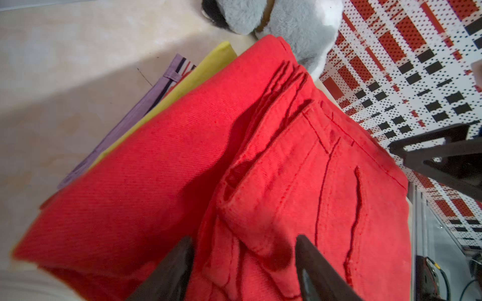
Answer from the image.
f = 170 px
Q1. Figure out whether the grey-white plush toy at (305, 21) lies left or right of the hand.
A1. Right

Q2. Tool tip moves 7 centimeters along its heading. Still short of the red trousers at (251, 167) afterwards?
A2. Nope

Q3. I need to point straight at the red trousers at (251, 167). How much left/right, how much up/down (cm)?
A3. Right by 0.6 centimeters / up by 2.9 centimeters

